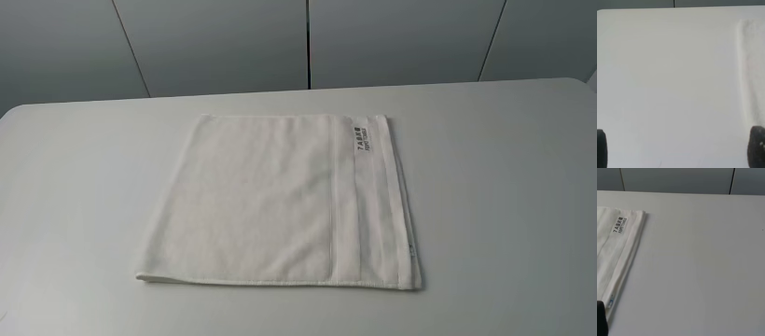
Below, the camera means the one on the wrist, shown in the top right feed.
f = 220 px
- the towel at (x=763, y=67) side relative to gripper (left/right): Right
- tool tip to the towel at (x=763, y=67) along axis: 37 centimeters
